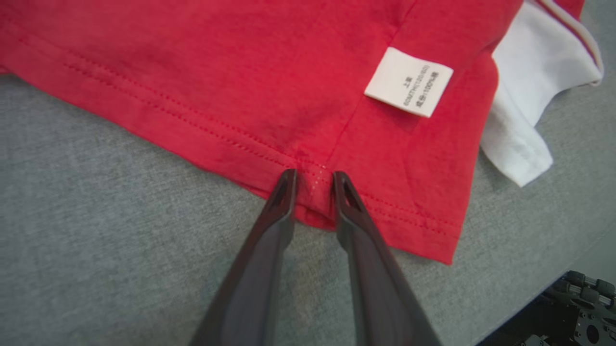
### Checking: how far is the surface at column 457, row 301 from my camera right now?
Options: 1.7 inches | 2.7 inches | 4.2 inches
4.2 inches

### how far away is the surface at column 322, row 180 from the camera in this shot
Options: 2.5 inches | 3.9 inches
3.9 inches

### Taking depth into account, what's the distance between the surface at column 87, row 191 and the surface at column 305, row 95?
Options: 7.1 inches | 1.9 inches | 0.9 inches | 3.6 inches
3.6 inches

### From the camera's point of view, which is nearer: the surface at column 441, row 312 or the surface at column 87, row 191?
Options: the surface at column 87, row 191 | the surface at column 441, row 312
the surface at column 87, row 191

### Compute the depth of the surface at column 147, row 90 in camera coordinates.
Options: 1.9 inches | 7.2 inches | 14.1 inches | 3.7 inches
3.7 inches

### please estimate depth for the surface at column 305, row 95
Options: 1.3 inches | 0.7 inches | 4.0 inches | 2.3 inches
4.0 inches

